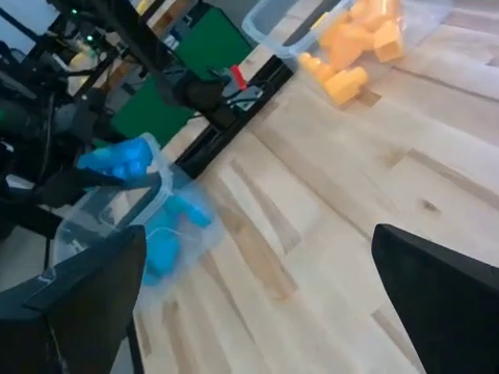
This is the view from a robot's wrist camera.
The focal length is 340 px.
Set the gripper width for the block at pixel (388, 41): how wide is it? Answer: Somewhere near 0.038 m.
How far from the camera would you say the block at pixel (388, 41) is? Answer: Maybe 0.482 m.
